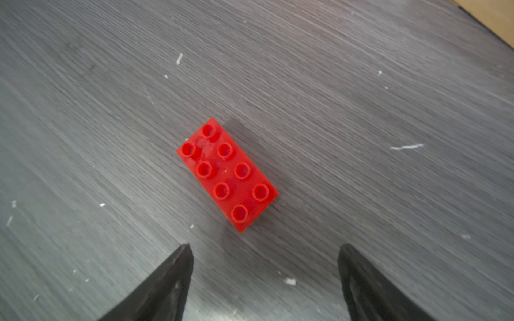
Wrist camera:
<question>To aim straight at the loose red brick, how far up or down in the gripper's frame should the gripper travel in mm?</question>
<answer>Up: 32 mm</answer>
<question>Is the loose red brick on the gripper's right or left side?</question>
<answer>Left</answer>
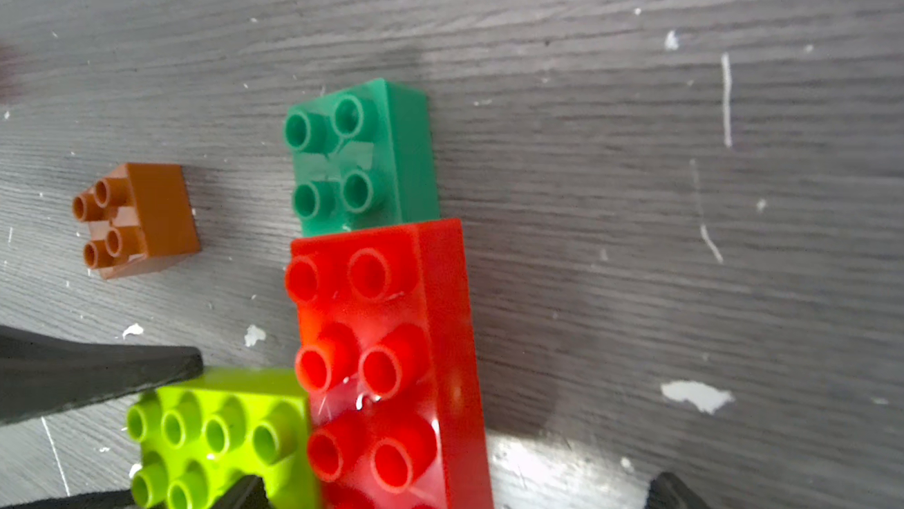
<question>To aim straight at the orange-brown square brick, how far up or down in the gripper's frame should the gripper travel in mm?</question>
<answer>Up: 19 mm</answer>
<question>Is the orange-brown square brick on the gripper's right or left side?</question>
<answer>Left</answer>
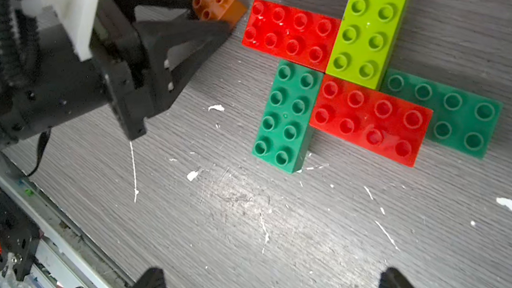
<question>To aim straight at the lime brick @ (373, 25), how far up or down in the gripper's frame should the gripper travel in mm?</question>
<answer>Up: 41 mm</answer>
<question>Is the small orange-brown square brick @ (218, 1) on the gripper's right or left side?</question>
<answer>Left</answer>
